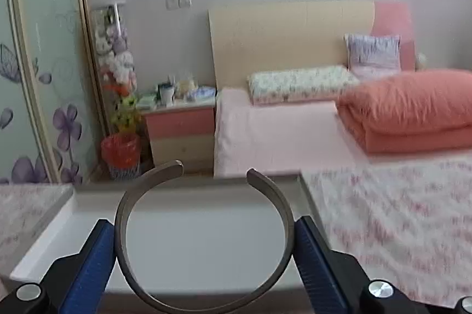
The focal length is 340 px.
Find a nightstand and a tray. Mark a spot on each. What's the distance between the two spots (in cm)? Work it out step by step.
Nightstand: at (179, 129), depth ≈ 215.2 cm
Tray: at (204, 240), depth ≈ 37.2 cm
Gap in the image plane ≈ 23.3 cm
Depth gap = 215.2 - 37.2 = 178.0 cm
Straight-line distance = √(gap in the image plane² + depth gap²) = √(23.3² + 178.0²) = 179.5 cm
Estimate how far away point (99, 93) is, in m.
2.44
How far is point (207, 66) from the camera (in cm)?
236.8
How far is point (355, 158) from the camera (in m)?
1.19
